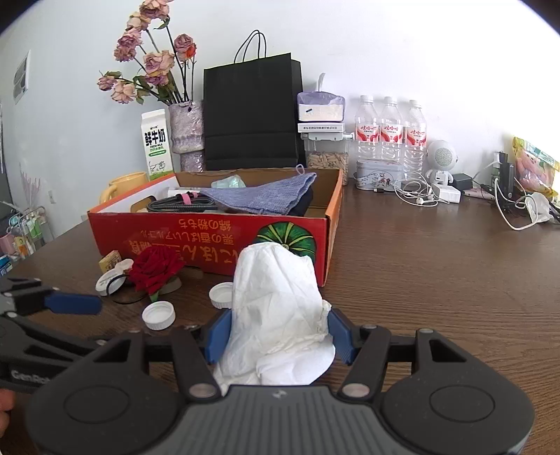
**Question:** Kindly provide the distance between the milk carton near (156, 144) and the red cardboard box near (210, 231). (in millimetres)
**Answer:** Around 540 mm

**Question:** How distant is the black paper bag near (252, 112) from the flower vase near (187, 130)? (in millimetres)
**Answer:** Around 192 mm

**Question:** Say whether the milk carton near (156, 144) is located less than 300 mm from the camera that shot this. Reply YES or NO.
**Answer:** NO

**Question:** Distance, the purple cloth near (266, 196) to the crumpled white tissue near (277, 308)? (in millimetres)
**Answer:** Around 199 mm

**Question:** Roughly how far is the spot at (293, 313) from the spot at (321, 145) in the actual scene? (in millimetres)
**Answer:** Around 508 mm

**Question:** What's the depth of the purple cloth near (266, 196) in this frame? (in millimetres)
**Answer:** Around 308 mm

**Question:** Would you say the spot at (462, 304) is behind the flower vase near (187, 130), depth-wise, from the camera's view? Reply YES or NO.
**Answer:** NO

